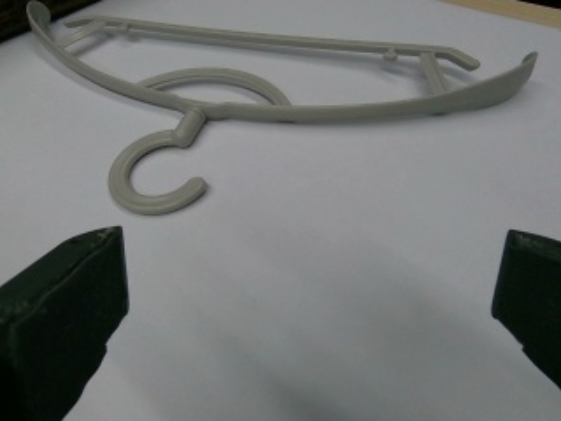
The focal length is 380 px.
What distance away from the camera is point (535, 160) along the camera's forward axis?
0.220 metres

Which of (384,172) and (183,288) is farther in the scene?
(384,172)

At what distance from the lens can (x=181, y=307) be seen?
0.172 m

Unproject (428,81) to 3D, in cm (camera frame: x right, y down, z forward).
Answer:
(10.5, -9.1, 27.2)

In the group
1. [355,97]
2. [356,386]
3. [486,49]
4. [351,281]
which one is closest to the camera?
[356,386]

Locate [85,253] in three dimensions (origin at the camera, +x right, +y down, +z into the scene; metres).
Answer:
(-0.037, 0.008, 0.071)

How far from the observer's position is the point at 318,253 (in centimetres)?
18.7

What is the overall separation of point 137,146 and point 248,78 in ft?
0.313

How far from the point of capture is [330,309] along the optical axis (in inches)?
6.63

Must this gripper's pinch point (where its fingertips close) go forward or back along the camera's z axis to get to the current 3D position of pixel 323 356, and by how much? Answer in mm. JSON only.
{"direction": "forward", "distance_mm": 43}

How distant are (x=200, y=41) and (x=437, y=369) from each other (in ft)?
0.985

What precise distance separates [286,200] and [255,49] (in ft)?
0.541

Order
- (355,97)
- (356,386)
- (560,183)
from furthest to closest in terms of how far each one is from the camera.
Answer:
1. (355,97)
2. (560,183)
3. (356,386)

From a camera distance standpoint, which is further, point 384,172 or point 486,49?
point 486,49

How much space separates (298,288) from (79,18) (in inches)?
13.05

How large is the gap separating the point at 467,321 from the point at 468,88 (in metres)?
0.148

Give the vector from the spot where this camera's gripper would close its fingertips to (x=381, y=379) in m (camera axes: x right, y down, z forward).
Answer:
(0.034, 0.058, 0.037)

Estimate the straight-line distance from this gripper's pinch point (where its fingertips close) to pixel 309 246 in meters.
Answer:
0.078

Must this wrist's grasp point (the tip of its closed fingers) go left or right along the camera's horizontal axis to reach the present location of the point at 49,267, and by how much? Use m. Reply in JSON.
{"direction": "left", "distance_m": 0.047}

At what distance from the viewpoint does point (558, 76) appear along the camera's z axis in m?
0.269

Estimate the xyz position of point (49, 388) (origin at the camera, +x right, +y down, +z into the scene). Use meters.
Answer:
(-0.037, 0.028, 0.059)

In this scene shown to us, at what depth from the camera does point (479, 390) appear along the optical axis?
0.479ft

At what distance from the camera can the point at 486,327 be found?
0.161 metres

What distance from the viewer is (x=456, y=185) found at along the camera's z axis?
0.692 ft

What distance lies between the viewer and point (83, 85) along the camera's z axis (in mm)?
290

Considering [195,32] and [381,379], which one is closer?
[381,379]

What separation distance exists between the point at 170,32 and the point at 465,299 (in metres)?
0.306
